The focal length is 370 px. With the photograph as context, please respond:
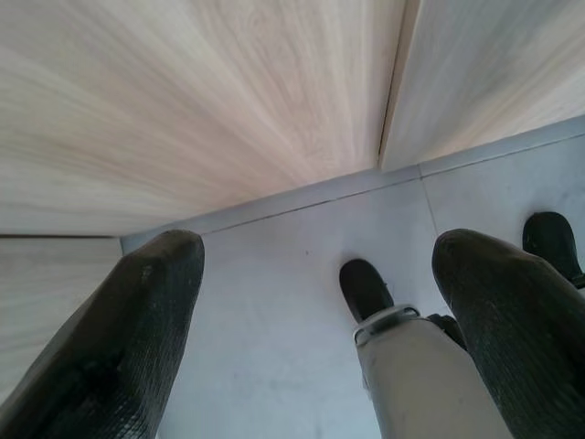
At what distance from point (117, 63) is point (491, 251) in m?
0.188

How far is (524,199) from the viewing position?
603mm

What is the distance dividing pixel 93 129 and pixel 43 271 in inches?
14.62

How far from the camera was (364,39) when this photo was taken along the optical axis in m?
0.216

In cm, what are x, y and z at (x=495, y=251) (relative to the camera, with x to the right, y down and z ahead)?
(4.4, 0.7, 7.9)

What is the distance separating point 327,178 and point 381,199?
0.106 metres

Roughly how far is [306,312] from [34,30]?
580 mm

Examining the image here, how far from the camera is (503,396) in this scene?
72mm

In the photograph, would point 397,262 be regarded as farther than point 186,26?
Yes

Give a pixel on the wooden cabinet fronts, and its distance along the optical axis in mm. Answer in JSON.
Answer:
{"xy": [228, 91], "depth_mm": 238}

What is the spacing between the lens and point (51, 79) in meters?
0.186

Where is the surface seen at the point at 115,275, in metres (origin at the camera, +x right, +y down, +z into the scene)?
(-0.033, 0.011, 0.069)

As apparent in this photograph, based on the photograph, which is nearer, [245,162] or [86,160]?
[86,160]

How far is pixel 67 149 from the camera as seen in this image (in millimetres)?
267

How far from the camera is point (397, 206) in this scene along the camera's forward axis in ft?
2.093

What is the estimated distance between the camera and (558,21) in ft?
0.753

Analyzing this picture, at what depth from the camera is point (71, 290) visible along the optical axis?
0.557 m

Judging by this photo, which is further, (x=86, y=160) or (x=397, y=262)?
(x=397, y=262)
